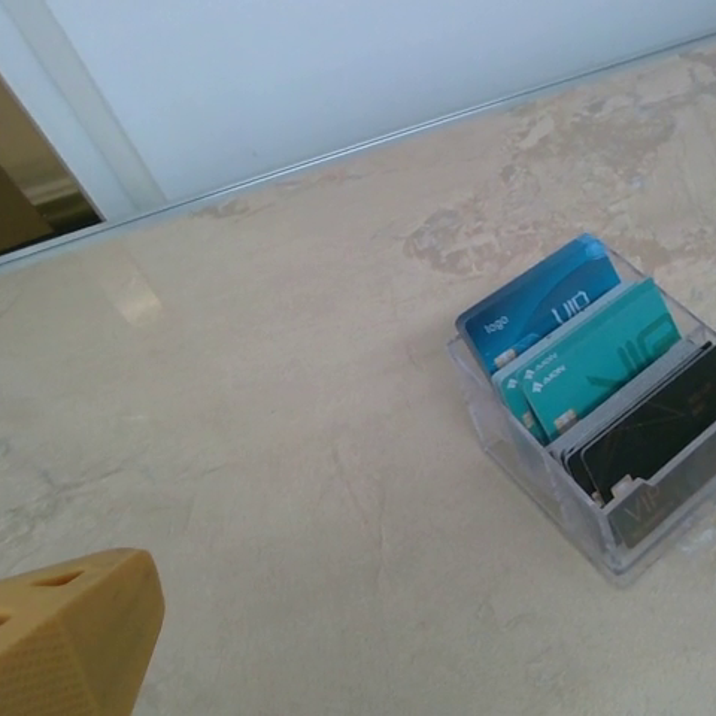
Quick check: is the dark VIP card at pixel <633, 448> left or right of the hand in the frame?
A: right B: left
A
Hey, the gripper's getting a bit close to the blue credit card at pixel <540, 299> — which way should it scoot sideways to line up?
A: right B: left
A
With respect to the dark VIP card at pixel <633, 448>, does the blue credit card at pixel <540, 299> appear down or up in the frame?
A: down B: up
B
